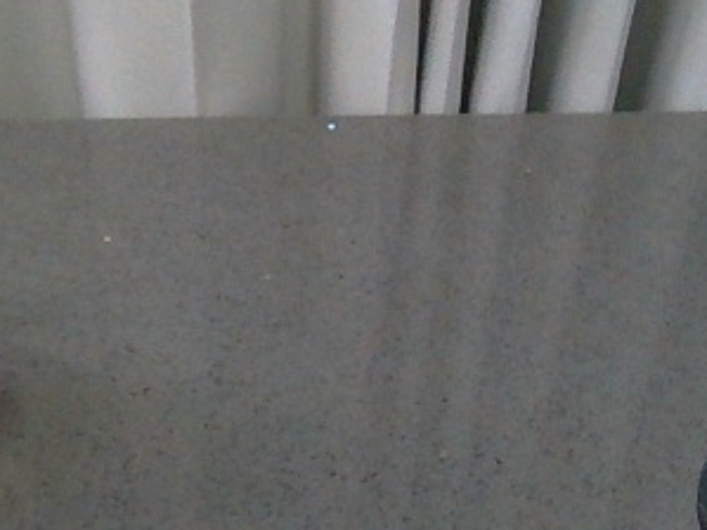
Seen from the camera, point (318, 521) lies at a depth of 15.6 inches.
From the viewpoint of this photo, point (143, 278) is 21.1 inches away.
The direct distance between point (417, 62) and point (185, 488) works out to 16.2 inches.
Seen from the camera, point (417, 62) lies at a depth of 28.0 inches.
In the real scene, point (556, 464) and point (637, 438) are separated by 1.8 inches, point to point.
Seen from the camera, of point (452, 221) and point (185, 488) the further one is point (452, 221).
The vector from point (452, 221) to point (143, 278) has a length of 8.0 inches.
Measured from the camera, point (637, 438) is 18.0 inches away.
